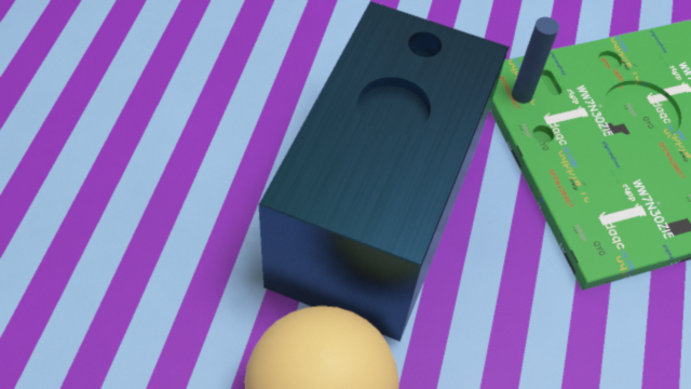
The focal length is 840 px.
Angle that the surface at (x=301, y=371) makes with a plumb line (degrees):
69
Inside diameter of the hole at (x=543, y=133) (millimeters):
10
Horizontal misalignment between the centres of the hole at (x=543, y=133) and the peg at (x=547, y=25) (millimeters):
25
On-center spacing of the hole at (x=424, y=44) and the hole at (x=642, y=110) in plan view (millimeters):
119
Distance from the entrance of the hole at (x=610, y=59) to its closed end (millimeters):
4
